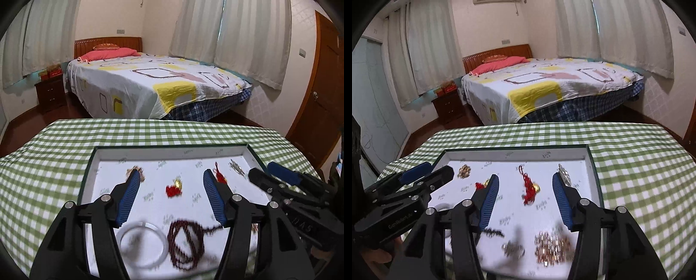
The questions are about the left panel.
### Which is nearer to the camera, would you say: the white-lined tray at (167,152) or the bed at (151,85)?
The white-lined tray

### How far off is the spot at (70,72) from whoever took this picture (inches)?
Approximately 46.3 in

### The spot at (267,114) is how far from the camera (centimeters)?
Approximately 131.4 cm

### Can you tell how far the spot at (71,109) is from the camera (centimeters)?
Approximately 132.3 cm

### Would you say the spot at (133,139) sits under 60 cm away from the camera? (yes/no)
Yes

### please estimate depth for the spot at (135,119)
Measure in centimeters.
Approximately 39.2 cm

